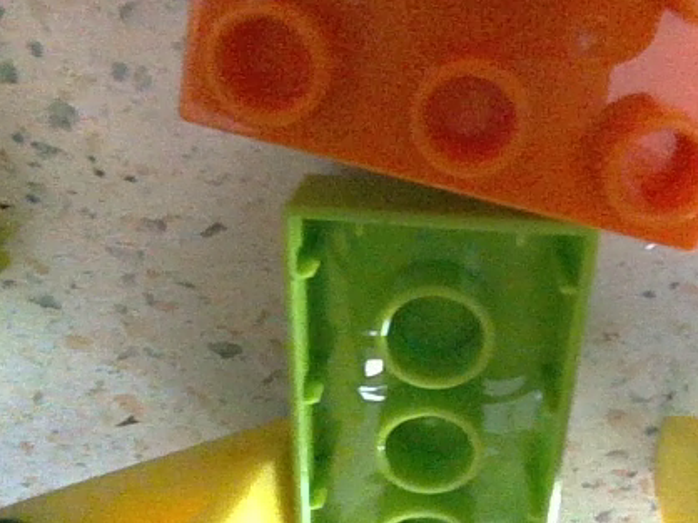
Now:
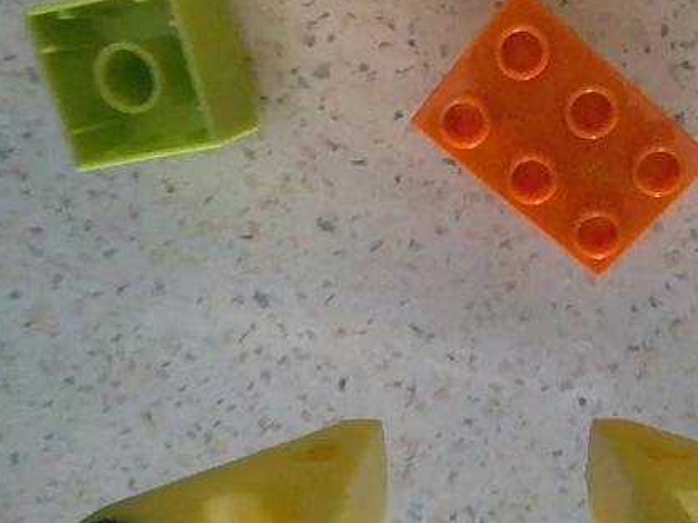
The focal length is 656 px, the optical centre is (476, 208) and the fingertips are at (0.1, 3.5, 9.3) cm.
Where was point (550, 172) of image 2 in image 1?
[500, 88]
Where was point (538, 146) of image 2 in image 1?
[447, 37]
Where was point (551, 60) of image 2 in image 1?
out of view
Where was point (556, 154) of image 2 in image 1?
[495, 38]
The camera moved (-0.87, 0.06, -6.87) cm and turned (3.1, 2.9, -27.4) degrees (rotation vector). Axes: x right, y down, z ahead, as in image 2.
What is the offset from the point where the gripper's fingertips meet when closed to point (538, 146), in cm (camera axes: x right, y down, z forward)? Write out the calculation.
In image 1: (447, 37)
Lens distortion: small
Corrected for the turn = (447, 37) rotated by (-3.1, -2.9, 27.4) degrees = (488, 71)
Disparity in y = 71 − 146 = -75 px
Pixels from centre = 71 − 208 = -137 px
Depth = (focal length × move down − pixels from centre × move ahead) ÷ disparity = (656 × 0.06 − (-137) × (-6.87)) ÷ (-75) = (39.36 − 941.19) ÷ (-75) = -901.83 ÷ (-75) = 12.0 cm
Right of the camera = (x − centre x) × depth ÷ focal length = (538 − 476) × 12.0 ÷ 656 = 1.1 cm
Down from the camera = (y − centre y) × depth ÷ focal length = (146 − 208) × 12.0 ÷ 656 = -1.1 cm
Offset = (right, down, depth) − fingertips = (1.1, -1.1, 12.0) − (0.1, 3.5, 9.3) = (1.0, -4.6, 2.7) cm
If I closed now, would that point be between the fingertips? no
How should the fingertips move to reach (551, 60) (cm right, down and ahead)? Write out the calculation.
In image 1: out of view, so can't triangulate
Depth ≈ 11.7 cm
Right of the camera = (x − centre x) × depth ÷ focal length = (551 − 476) × 11.7 ÷ 656 = 1.3 cm
Down from the camera = (y − centre y) × depth ÷ focal length = (60 − 208) × 11.7 ÷ 656 = -2.6 cm
Offset = (right, down, depth) − fingertips = (1.3, -2.6, 11.7) − (0.1, 3.5, 9.3) = (1.2, -6.1, 2.4) cm
If I closed now, would that point be between the fingertips? no
